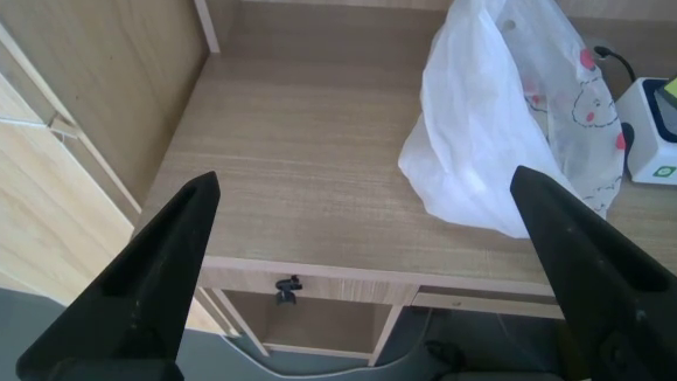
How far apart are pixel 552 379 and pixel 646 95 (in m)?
0.794

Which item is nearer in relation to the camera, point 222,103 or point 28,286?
point 222,103

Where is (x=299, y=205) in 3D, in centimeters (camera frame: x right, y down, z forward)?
(-4.4, 1.7, 41.1)

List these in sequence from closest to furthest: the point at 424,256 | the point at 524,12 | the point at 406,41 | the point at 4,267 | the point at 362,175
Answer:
the point at 424,256 → the point at 362,175 → the point at 524,12 → the point at 406,41 → the point at 4,267

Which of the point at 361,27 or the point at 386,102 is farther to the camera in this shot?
the point at 361,27

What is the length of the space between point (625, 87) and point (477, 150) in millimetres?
363

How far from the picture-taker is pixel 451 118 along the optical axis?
1.233 ft

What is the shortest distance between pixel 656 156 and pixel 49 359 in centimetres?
53.1

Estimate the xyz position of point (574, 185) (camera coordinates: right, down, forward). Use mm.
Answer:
(252, -5, 409)

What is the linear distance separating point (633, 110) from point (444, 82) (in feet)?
0.775

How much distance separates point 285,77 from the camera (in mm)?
529

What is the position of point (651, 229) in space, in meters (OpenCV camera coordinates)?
(0.344, 0.043, 0.420)

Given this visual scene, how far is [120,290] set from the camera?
0.083 metres

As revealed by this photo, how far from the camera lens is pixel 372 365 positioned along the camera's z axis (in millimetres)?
922

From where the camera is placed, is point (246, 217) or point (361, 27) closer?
point (246, 217)

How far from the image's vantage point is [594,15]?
0.636 metres

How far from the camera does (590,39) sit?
616mm

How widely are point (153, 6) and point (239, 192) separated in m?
0.234

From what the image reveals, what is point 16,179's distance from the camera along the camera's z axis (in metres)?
0.414

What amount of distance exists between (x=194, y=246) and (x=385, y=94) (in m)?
0.448

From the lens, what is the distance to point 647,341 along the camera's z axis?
0.240ft

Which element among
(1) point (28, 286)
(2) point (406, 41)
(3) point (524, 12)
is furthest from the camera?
(1) point (28, 286)

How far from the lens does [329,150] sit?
0.456 meters
